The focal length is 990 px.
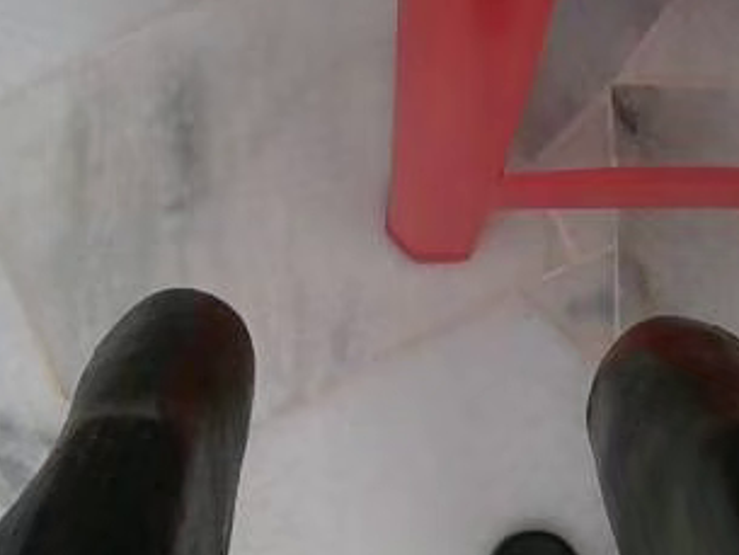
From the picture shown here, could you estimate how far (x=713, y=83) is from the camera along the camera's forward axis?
694mm

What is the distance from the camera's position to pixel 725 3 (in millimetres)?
705

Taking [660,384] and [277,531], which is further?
[277,531]

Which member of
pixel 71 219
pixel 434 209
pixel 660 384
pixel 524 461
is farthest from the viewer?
pixel 71 219

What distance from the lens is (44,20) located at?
76.0 cm

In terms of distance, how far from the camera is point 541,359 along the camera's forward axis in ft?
2.178

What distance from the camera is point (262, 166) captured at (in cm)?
71.3

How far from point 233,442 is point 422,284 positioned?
592 mm

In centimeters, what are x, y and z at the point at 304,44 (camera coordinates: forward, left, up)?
(73.0, 4.9, 16.9)

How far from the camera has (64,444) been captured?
2.92 inches

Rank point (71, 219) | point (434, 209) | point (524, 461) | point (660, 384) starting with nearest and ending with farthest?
point (660, 384) < point (434, 209) < point (524, 461) < point (71, 219)

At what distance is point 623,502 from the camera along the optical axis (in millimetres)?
96

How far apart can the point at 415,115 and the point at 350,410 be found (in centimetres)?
25.9

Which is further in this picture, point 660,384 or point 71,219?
point 71,219

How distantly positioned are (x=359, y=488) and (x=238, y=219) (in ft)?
0.682

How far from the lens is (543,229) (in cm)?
68.3

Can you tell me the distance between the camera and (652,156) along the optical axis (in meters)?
0.688

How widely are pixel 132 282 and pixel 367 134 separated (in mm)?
198

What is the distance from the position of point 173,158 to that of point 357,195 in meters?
0.139

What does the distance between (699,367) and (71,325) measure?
2.168 ft

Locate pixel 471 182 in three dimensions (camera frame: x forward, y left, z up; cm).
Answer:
(53.6, -5.4, 5.0)

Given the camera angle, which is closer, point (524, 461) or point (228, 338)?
point (228, 338)

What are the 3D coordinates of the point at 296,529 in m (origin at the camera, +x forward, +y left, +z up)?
(0.657, 0.049, -0.170)
